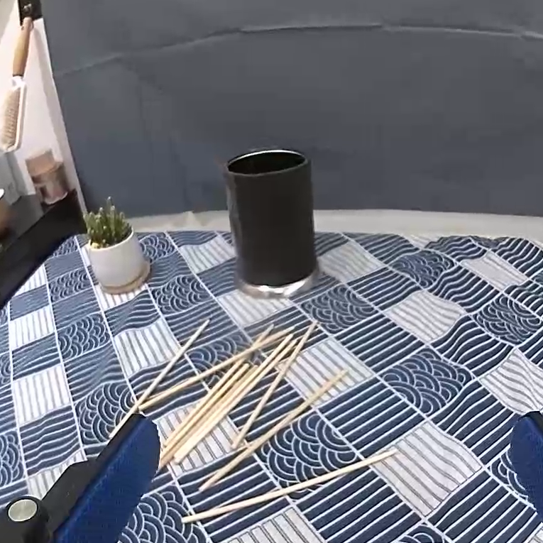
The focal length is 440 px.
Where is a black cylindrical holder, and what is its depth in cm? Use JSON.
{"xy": [269, 183], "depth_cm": 46.6}
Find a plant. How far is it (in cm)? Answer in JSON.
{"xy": [108, 225], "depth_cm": 53.5}
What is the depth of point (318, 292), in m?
0.552
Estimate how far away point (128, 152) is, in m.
0.689
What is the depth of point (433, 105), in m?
0.600
